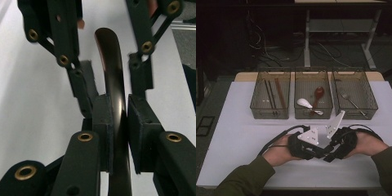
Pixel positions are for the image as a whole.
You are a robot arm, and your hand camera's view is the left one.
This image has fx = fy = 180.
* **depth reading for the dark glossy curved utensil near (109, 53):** 10cm
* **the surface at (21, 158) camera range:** 15cm
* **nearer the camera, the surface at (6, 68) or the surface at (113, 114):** The surface at (113, 114)
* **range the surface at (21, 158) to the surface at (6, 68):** 11cm
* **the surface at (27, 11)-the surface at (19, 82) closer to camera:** The surface at (27, 11)
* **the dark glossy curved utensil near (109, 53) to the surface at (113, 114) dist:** 4cm
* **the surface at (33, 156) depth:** 15cm
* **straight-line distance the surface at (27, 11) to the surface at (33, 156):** 12cm
